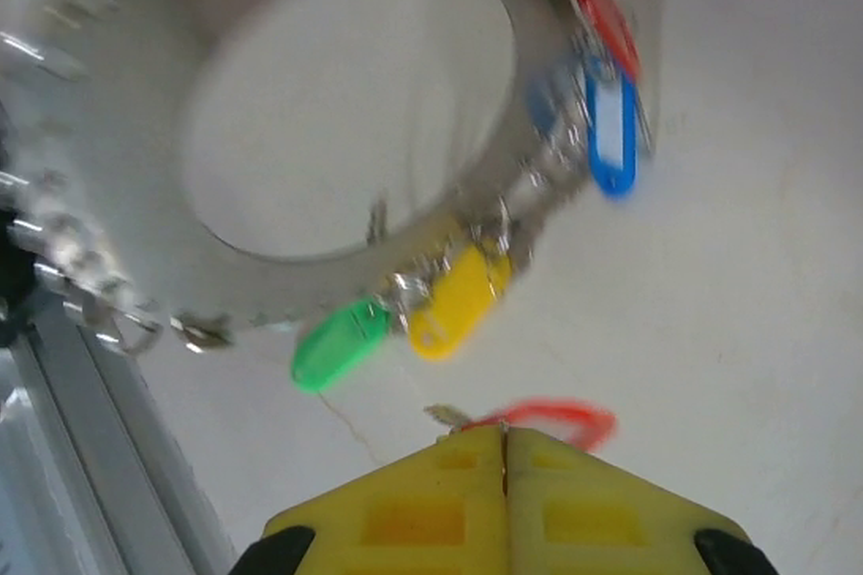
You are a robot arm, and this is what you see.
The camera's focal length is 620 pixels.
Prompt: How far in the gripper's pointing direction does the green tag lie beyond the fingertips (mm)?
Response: About 121 mm

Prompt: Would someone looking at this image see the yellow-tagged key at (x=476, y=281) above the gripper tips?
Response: Yes

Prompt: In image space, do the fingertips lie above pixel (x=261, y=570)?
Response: Yes

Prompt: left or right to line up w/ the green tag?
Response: Left

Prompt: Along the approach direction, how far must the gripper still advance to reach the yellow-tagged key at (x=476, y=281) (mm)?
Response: About 117 mm

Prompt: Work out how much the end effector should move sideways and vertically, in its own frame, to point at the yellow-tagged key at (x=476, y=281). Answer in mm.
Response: Left by 9 mm; down by 38 mm

